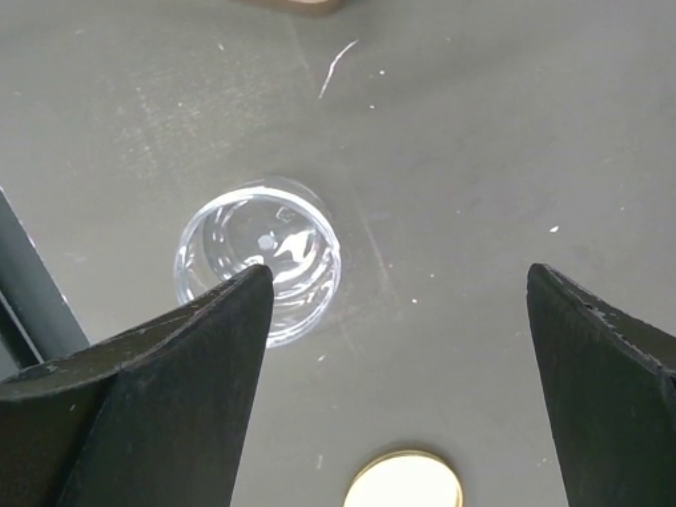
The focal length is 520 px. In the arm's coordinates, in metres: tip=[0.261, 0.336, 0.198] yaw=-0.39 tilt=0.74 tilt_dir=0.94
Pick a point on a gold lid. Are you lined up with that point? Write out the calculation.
Gold lid: at (407, 485)
Going straight down, the gripper lands at: (340, 189)
Error right in the image ≈ 0.044 m
Error up in the image ≈ -0.214 m
Image right, in the arm's axes = (cos(yaw), sin(yaw)) = (cos(-0.39), sin(-0.39)) = (0.925, -0.380)
Image up, in the arm's axes = (-sin(yaw), cos(yaw)) = (0.380, 0.925)
Move = error right * image right + error up * image up = 0.044 * (0.925, -0.380) + (-0.214) * (0.380, 0.925) = (-0.041, -0.215) m
Goal = tip + move = (0.261, 0.336) + (-0.041, -0.215) = (0.220, 0.121) m
Distance to move = sqrt((-0.041)^2 + (-0.215)^2) = 0.219 m
Lined up (within 0.02 m)? 0.219 >= 0.02, so no
